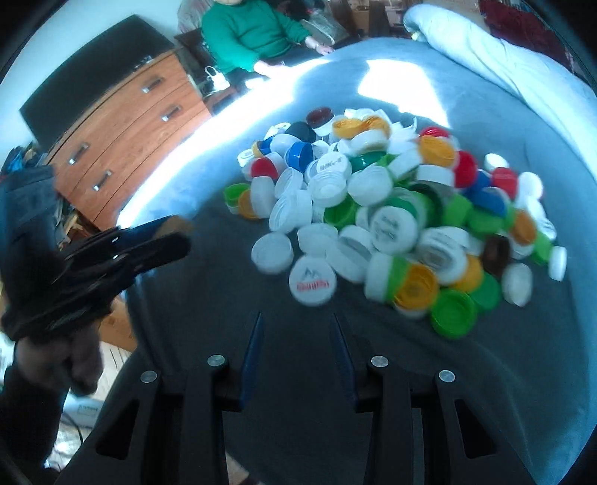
1. which is nearer, the point at (378, 359) or the point at (305, 430)
1) the point at (305, 430) 2) the point at (378, 359)
2) the point at (378, 359)
2. What distance is there between the point at (130, 283) and the point at (97, 284)?
1) 2.8 inches 2) 1.7 inches 3) 0.6 inches 4) 1.0 inches
4) 1.0 inches
3. Give me the depth of the point at (451, 160).
1) 9.0 inches 2) 4.7 inches
2) 4.7 inches
